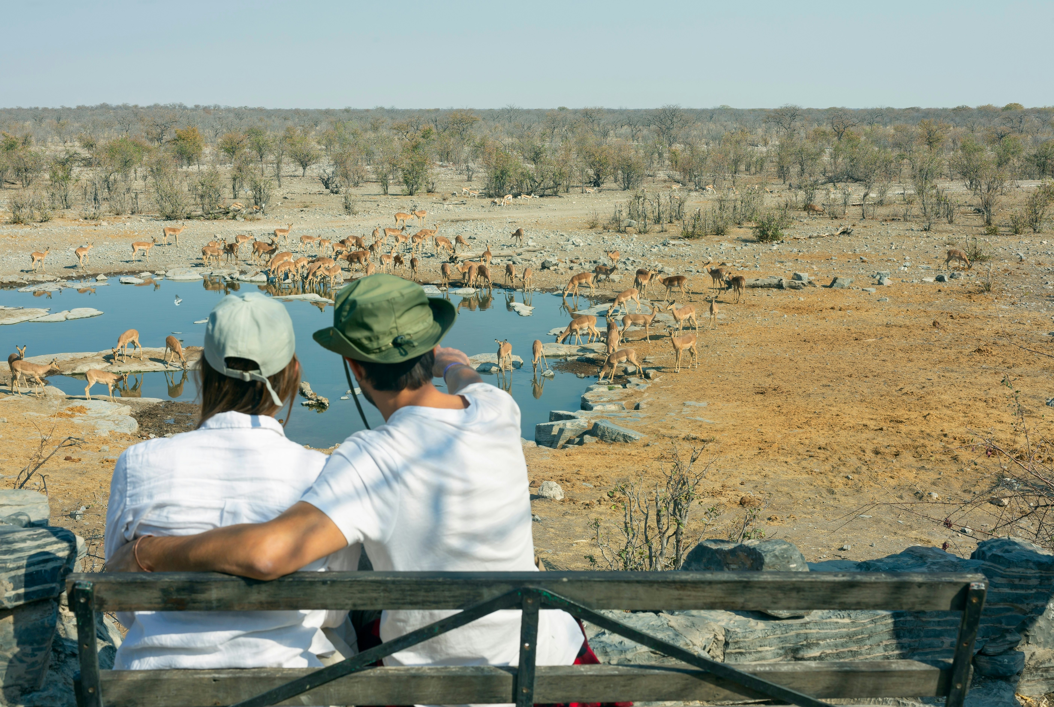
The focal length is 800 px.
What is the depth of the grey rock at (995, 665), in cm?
341.6
